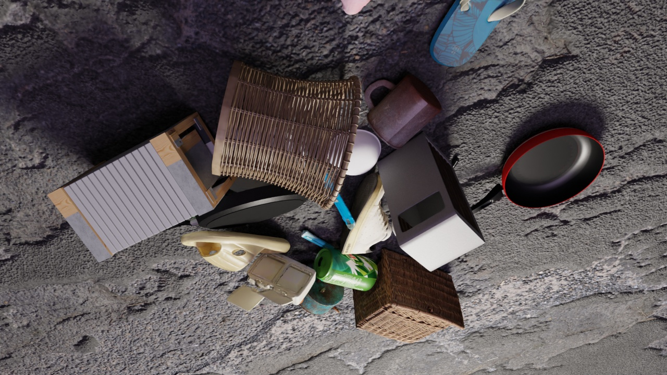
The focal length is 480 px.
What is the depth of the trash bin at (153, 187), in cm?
84.9
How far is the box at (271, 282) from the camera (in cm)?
107.8
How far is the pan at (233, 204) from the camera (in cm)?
94.6
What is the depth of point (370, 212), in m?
1.009
